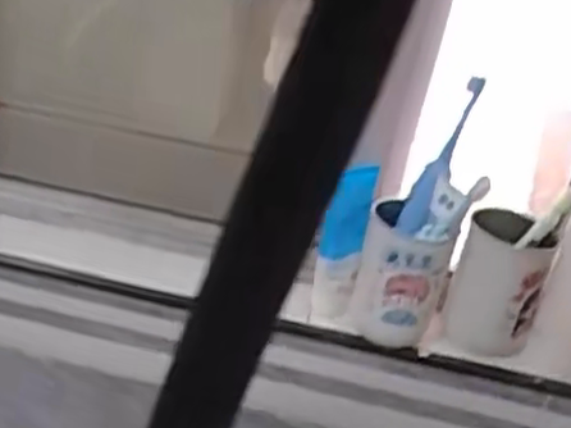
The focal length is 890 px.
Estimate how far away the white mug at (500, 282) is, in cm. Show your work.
Edge pixels: (521, 214), (475, 353)
Actual span ~ 14.2 cm
Span in pixels = sqrt((521 - 475)**2 + (353 - 214)**2) = 146 px
Depth = focal length * actual span / span in pixels = 890 * 14.2 / 146 = 86.6 cm
